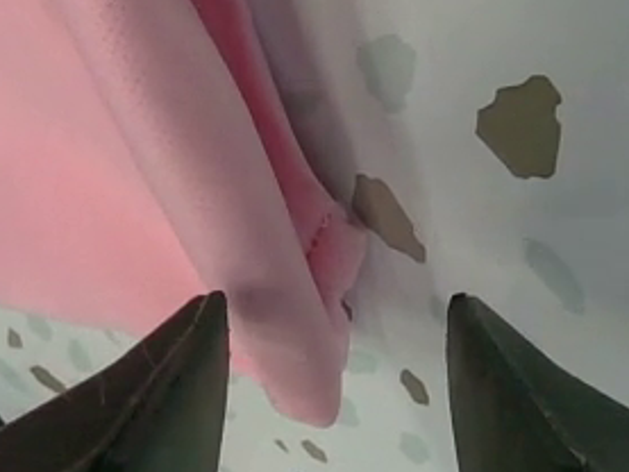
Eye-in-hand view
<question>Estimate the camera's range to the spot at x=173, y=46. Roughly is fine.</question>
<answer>5 inches</answer>
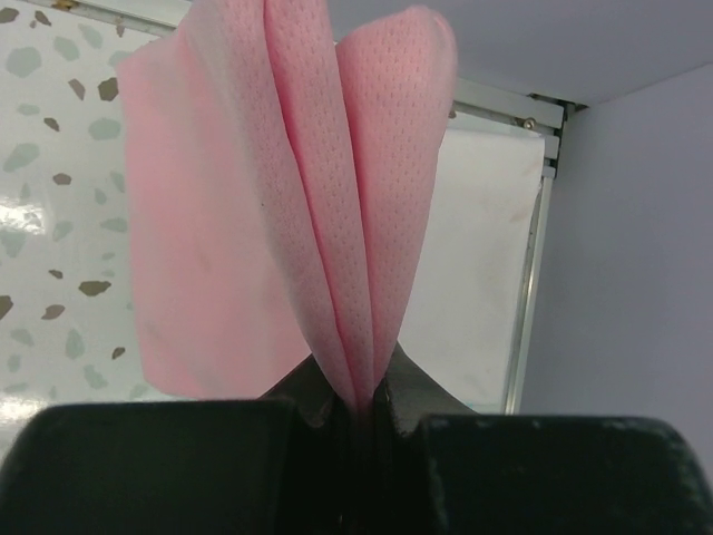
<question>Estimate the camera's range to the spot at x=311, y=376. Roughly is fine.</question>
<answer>4 inches</answer>
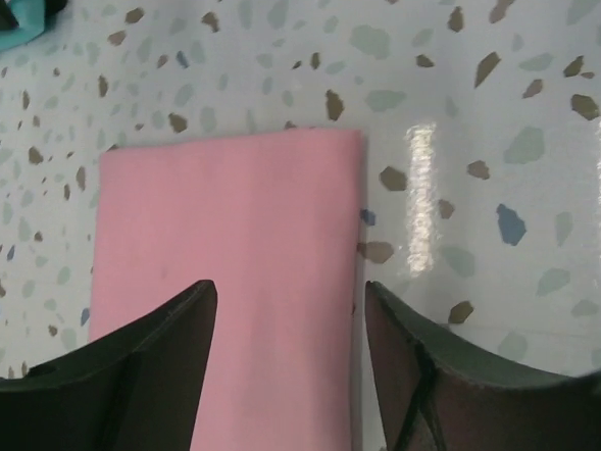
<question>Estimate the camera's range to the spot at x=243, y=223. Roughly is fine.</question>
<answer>10 inches</answer>
